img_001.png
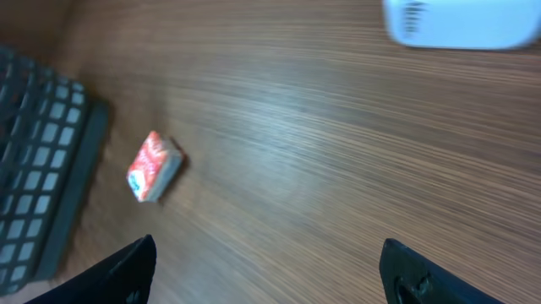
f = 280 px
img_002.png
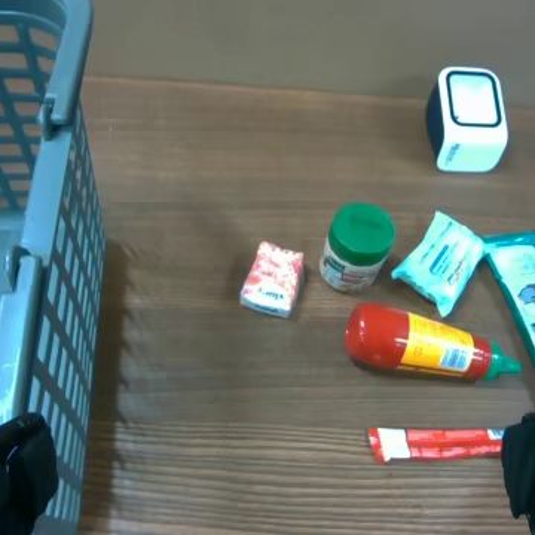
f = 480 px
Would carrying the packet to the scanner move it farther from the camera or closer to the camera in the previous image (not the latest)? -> closer
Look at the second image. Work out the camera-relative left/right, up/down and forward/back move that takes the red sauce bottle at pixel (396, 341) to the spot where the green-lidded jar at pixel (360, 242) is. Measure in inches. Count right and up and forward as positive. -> (-1.2, 3.7, 1.1)
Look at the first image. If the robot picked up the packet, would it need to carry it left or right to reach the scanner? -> right
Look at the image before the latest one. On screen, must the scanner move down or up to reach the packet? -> down
